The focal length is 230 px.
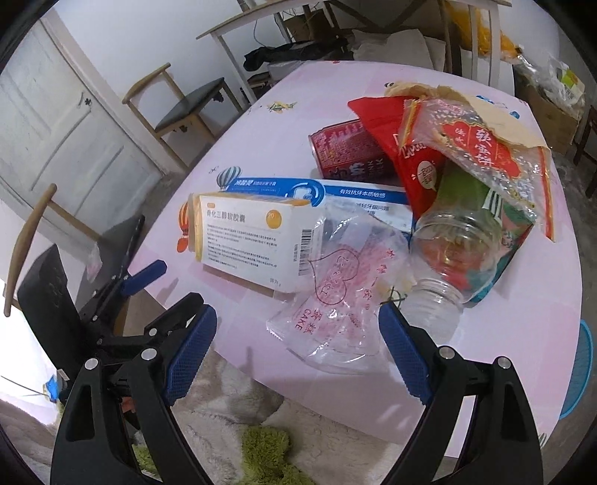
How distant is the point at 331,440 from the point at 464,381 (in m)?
0.155

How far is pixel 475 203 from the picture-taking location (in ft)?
0.365

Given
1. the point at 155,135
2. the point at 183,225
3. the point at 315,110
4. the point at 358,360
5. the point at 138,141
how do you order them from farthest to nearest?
the point at 138,141 → the point at 155,135 → the point at 315,110 → the point at 183,225 → the point at 358,360

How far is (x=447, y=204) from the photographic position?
127mm

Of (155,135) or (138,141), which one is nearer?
(155,135)

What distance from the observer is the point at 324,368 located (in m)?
0.161

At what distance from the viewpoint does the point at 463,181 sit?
125 millimetres

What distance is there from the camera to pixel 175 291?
0.247m

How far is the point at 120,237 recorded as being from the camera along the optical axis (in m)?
0.482

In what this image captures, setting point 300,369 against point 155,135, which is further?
point 155,135

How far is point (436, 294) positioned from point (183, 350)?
5.22 inches

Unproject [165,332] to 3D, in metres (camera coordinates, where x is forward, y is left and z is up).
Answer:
(0.137, 0.093, -0.061)

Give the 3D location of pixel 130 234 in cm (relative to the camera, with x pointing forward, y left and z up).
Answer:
(46.7, 41.4, 3.1)

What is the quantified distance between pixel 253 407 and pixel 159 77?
5.224 feet

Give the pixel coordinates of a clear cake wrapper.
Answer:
[336,310]

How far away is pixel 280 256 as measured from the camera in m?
0.172

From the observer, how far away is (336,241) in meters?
0.164

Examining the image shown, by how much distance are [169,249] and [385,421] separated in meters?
0.317
